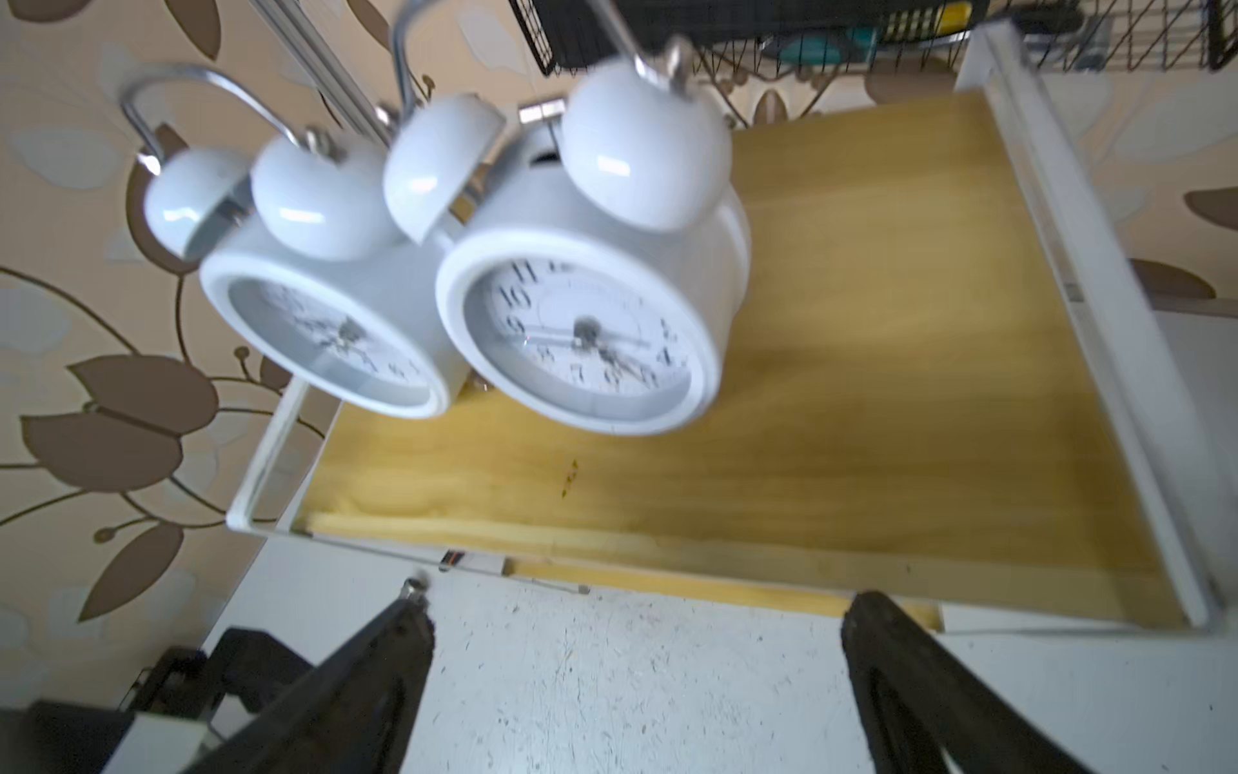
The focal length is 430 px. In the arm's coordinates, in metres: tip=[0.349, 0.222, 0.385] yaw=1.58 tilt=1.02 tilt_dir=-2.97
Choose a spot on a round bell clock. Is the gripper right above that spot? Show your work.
Round bell clock: at (587, 310)
Going straight down, the gripper lands at: (735, 650)
Offset right in the image ≈ -0.009 m
Offset up in the image ≈ 0.071 m
Image right, in the arm's axes = (cos(yaw), sin(yaw)) = (cos(1.58), sin(1.58)) = (-0.009, 1.000)
Image up, in the arm's axes = (-sin(yaw), cos(yaw)) = (-1.000, -0.009)
Move = offset right · image right + offset up · image up = -0.009 · (-0.009, 1.000) + 0.071 · (-1.000, -0.009) = (-0.071, -0.010) m
Target = tip + move = (0.349, 0.222) + (-0.071, -0.010) = (0.278, 0.212) m
Distance to move = √((-0.071)² + (-0.010)²) = 0.072 m
Lined up (within 0.02 m)? 0.072 ≥ 0.02, so no
